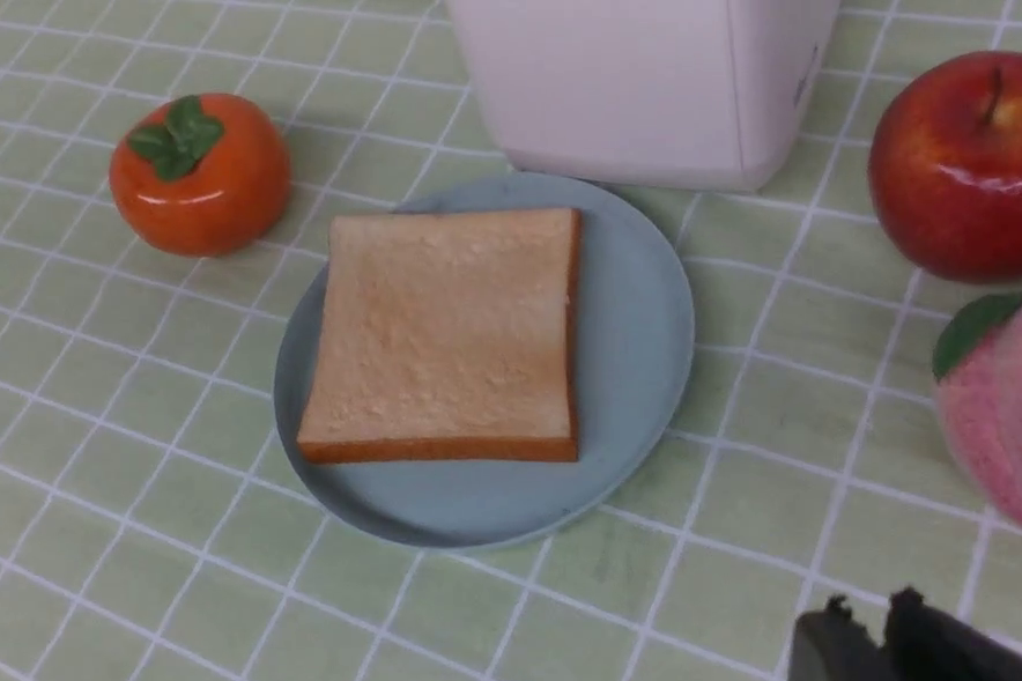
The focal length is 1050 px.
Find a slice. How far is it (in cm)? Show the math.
Position in the image: (442, 385)
Endpoints: (320, 337), (572, 334)
Size in the image = √((572 − 320)² + (337 − 334)²) = 252 px
True size ≈ 11.3 cm
Distance from the camera = focal length × true size / size in the image = 1050 × 11.3 / 252 = 47.1 cm
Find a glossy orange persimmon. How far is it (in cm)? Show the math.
Position in the image: (200, 160)
Endpoints: (129, 225), (275, 128)
Size in the image = √((275 − 129)² + (225 − 128)²) = 175 px
True size ≈ 8.8 cm
Distance from the camera = focal length × true size / size in the image = 1050 × 8.8 / 175 = 52.8 cm
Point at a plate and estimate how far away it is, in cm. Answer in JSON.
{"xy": [463, 504], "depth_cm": 43.8}
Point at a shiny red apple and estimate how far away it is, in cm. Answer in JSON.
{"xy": [992, 157], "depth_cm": 36.3}
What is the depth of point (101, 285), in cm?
58.0
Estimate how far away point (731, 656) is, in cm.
37.6
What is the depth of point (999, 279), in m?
0.390
